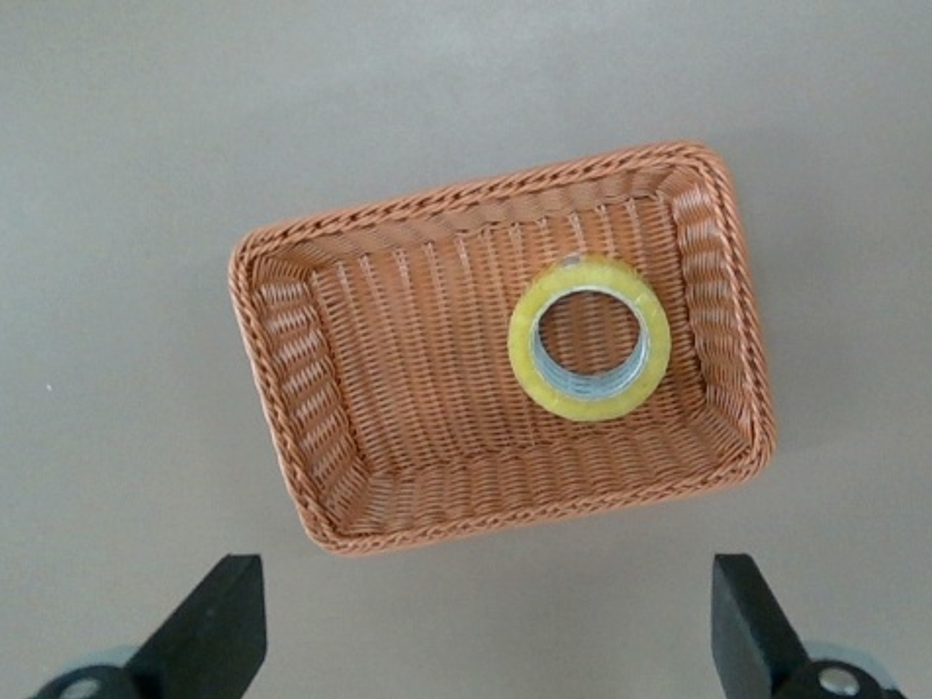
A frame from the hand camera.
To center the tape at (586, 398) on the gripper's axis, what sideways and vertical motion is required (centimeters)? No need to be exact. It's 4 cm right and 5 cm down.
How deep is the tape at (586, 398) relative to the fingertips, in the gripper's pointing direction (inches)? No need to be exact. Around 15 in forward.
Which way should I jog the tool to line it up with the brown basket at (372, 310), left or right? That's left.
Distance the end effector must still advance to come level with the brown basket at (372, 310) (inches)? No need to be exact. 16 in from the fingertips.
